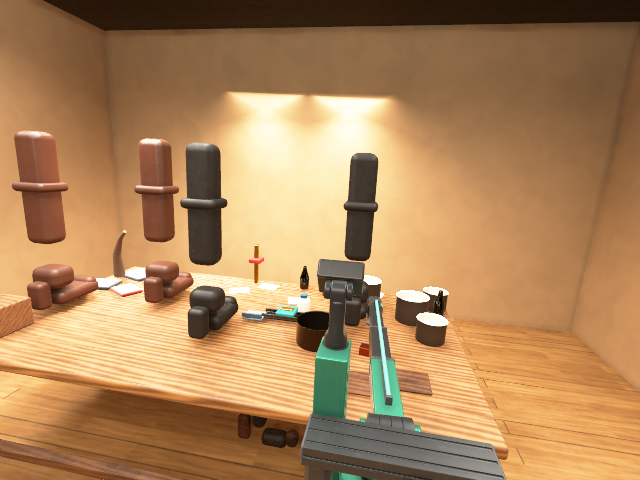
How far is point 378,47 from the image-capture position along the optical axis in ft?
13.336

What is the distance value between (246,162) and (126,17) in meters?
2.187

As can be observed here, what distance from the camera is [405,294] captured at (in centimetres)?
251.1

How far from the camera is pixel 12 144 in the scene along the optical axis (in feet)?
11.802

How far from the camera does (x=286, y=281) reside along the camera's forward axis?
16.034 feet

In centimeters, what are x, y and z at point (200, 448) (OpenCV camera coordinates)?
(-81.0, 141.4, 231.0)

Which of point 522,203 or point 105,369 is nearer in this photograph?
point 105,369

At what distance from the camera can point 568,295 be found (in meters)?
4.252

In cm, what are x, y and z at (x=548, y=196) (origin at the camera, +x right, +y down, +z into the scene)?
(272.8, -51.9, 406.6)

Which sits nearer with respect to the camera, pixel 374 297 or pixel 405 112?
pixel 374 297

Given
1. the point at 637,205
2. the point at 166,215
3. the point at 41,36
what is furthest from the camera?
the point at 41,36

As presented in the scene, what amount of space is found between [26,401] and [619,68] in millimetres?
6440

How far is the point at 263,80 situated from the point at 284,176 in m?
1.238

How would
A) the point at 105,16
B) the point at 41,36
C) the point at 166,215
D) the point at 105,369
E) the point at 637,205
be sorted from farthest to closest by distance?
the point at 105,16 → the point at 41,36 → the point at 637,205 → the point at 166,215 → the point at 105,369

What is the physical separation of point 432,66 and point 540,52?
1.151 meters

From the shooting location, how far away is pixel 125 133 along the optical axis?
4.863 meters

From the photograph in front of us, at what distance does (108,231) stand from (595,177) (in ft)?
20.985

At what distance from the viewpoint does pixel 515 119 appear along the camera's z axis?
13.005 ft

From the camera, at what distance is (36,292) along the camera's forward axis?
2151 mm

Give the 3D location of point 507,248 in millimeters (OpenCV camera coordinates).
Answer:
(2349, 106, 4267)

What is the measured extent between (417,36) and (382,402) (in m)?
4.185

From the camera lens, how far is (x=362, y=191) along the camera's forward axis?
2064 millimetres

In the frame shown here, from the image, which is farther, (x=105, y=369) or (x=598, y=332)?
(x=598, y=332)
